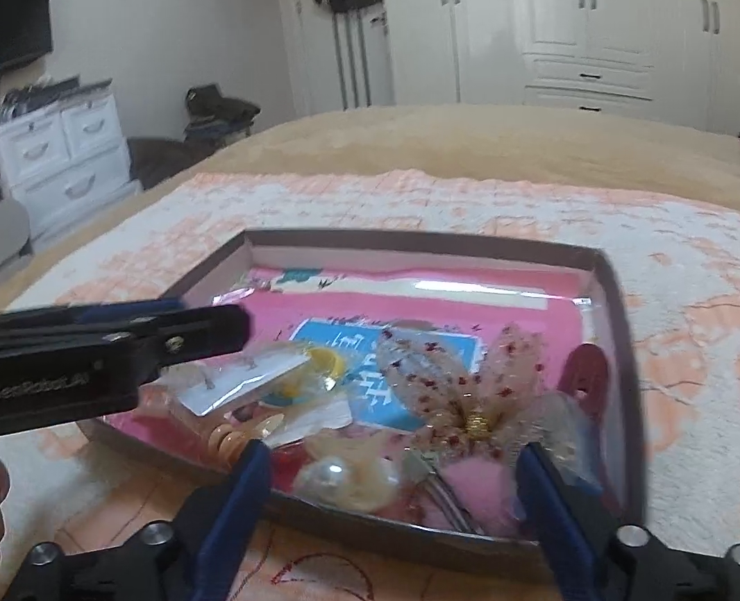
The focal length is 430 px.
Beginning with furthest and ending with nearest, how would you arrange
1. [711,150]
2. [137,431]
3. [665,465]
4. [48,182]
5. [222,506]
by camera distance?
[48,182] → [711,150] → [137,431] → [665,465] → [222,506]

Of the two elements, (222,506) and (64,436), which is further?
(64,436)

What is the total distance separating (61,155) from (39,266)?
38.23 inches

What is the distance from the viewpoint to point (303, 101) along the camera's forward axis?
3.19 metres

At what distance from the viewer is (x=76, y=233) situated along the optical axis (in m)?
0.64

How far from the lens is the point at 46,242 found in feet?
3.72

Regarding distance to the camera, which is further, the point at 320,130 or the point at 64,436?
the point at 320,130

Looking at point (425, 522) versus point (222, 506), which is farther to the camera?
point (425, 522)

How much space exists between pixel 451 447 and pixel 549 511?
8.1cm

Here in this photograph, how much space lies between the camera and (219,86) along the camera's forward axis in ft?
7.76

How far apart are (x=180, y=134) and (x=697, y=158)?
2.37 meters

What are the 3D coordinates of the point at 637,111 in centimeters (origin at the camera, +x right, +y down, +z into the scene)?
(153.8, -116.3, 197.3)

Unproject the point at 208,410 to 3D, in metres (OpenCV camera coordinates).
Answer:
(-0.073, 0.048, 0.177)

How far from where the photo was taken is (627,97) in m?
1.96

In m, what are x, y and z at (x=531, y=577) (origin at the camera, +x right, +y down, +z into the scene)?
(0.058, 0.100, 0.124)

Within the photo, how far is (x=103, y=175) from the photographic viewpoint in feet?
4.40

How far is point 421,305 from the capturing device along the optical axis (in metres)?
0.30

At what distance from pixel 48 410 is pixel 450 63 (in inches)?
104.81

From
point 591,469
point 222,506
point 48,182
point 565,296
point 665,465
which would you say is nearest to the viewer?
point 222,506

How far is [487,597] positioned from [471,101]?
262.5 cm

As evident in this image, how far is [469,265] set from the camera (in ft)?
1.03

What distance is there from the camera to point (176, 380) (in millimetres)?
206

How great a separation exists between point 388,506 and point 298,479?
36mm
